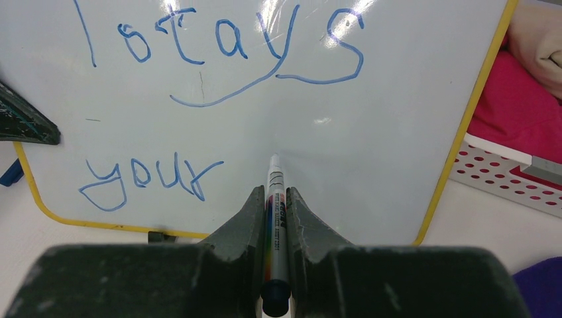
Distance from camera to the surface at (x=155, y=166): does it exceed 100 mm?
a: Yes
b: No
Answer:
a
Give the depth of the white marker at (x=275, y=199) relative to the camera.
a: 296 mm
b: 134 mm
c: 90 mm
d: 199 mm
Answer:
b
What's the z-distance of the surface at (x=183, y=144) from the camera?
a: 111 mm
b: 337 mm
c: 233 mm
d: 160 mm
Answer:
c
